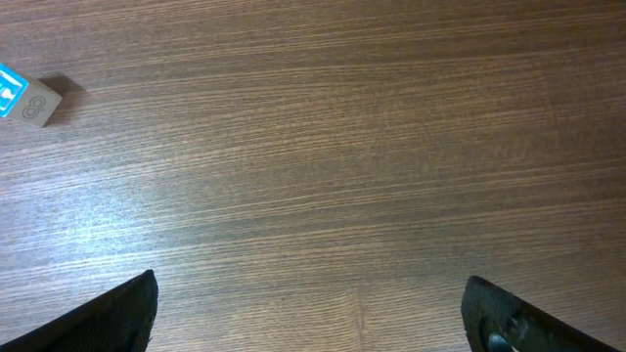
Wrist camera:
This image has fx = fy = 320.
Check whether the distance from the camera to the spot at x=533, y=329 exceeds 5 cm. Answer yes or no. Yes.
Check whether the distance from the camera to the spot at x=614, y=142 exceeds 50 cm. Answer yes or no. No.
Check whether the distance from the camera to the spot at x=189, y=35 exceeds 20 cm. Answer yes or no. Yes.
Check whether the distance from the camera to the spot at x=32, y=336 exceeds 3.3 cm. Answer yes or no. Yes.
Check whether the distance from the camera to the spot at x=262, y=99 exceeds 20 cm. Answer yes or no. Yes.
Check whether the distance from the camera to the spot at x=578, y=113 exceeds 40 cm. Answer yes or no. No.
